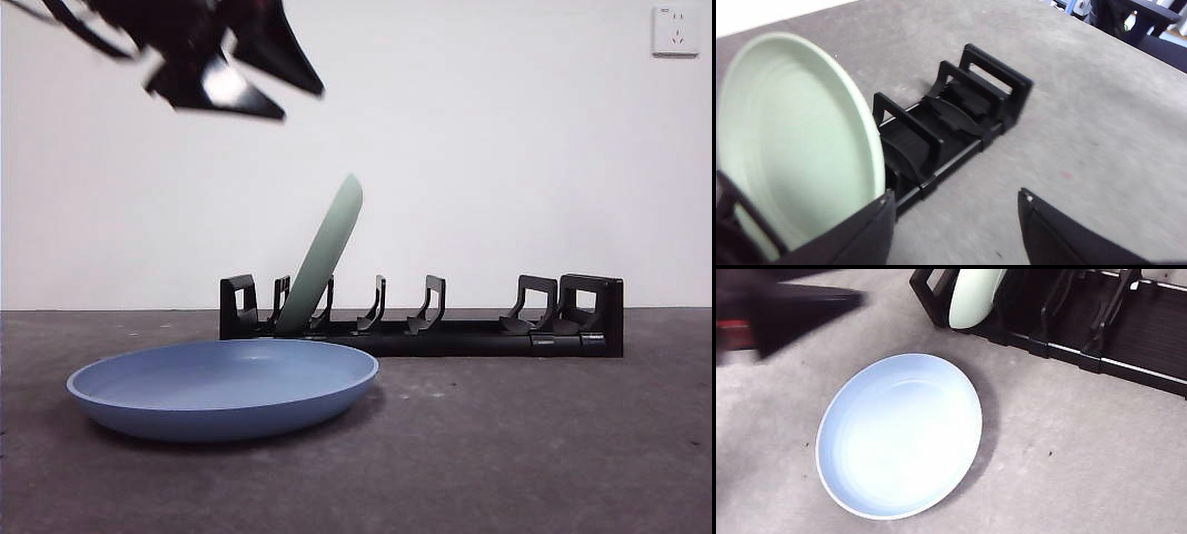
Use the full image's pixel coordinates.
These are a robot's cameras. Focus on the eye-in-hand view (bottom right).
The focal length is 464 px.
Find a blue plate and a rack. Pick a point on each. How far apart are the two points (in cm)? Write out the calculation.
Blue plate: pixel (901, 436), depth ≈ 53.8 cm
Rack: pixel (1128, 320), depth ≈ 50.1 cm
Difference in the image plane ≈ 27.8 cm
Depth difference = 53.8 - 50.1 = 3.7 cm
Straight-line distance = √(difference in the image plane² + depth difference²) = √(27.8² + 3.7²) = 28.0 cm
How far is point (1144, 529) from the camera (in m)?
0.432
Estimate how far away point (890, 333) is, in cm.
60.1
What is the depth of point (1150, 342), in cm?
48.5
